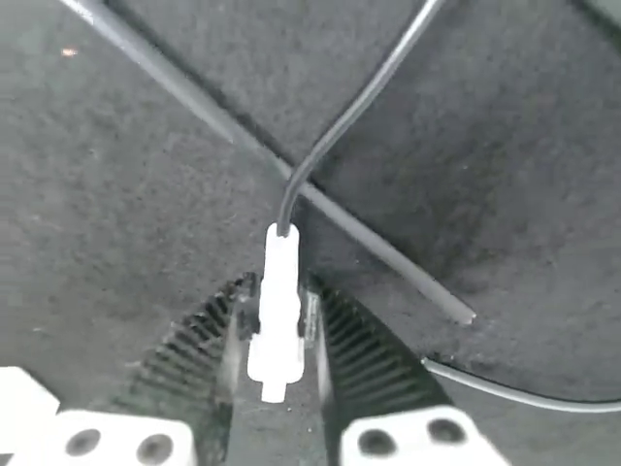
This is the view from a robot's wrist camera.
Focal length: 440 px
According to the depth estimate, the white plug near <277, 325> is 11.9 cm from the camera.
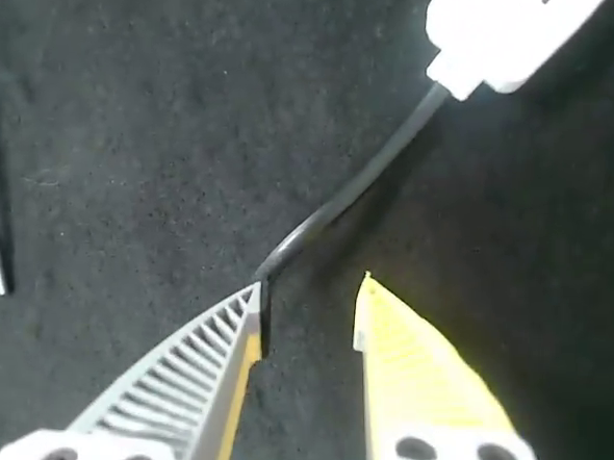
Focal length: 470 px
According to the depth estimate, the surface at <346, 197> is 11.5 cm from the camera.
